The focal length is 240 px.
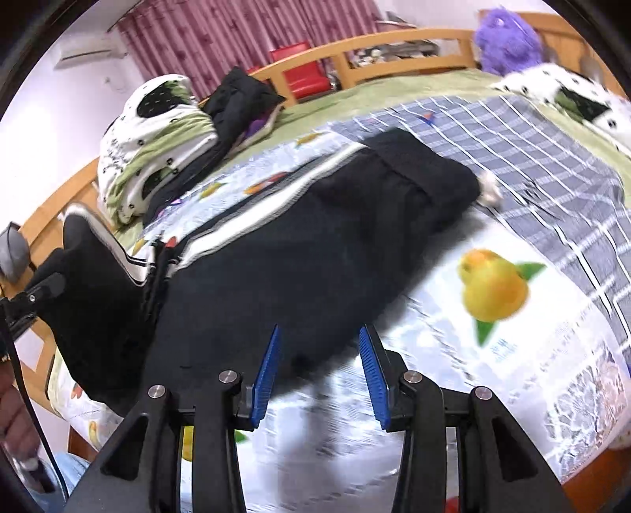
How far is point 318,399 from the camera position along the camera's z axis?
137 millimetres

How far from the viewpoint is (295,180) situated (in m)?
0.277

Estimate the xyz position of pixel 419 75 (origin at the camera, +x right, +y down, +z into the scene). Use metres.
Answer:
(0.442, -0.859, 0.757)

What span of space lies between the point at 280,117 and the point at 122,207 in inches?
28.26

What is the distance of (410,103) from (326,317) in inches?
23.68

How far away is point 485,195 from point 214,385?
0.248 meters

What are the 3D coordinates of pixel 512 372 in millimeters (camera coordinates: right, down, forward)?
(107, 58, 95)

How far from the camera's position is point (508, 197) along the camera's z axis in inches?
7.31

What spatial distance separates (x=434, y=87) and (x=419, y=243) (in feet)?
2.739

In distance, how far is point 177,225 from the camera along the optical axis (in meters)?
0.448

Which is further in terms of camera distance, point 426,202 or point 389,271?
point 426,202

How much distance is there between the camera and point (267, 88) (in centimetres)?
66.6

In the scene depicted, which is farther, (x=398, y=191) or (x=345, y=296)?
(x=398, y=191)

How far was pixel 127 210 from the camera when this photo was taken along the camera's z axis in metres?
0.678

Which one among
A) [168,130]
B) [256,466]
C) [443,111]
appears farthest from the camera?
[168,130]

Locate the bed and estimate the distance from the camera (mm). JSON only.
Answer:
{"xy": [394, 90], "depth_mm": 659}

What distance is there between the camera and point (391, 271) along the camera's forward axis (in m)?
0.150

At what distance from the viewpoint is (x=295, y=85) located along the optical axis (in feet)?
4.864
